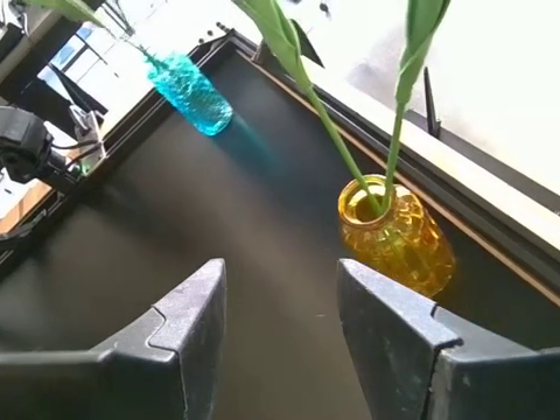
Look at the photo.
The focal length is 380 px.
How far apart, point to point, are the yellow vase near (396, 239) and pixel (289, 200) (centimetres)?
18.6 centimetres
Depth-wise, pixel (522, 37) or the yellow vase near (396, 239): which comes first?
The yellow vase near (396, 239)
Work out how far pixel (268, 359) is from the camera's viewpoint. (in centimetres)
33.2 centimetres
